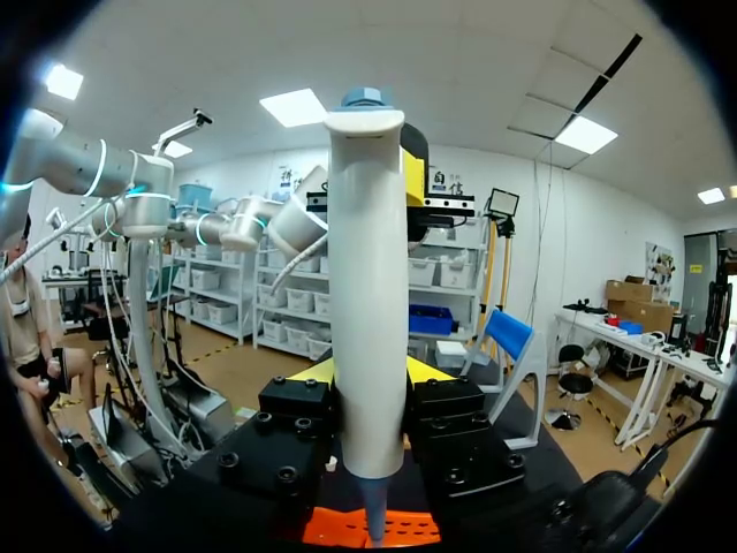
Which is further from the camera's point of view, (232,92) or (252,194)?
(252,194)

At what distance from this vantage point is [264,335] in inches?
102.59

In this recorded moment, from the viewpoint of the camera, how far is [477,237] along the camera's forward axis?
2.058 metres

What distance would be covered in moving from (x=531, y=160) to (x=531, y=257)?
126.5cm

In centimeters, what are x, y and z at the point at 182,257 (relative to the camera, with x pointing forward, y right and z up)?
(282.0, -286.6, 17.0)

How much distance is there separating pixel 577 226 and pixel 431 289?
2.278m

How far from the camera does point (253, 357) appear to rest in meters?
2.252

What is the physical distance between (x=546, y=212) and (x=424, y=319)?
2058 mm

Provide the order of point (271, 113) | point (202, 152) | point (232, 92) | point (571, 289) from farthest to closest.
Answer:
point (202, 152) > point (571, 289) > point (271, 113) > point (232, 92)

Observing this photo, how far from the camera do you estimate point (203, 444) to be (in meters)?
0.716

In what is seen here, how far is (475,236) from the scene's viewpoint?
6.780 ft

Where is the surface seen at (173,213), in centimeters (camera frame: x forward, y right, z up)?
(270.5, -305.7, 84.1)

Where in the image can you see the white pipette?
(367,288)

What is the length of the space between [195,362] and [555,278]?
4128 millimetres

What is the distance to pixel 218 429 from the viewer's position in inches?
33.37

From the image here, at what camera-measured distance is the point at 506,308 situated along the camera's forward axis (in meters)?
2.494

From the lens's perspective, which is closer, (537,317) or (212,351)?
(212,351)

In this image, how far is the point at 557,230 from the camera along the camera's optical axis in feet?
7.773

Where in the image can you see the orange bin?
(413, 528)
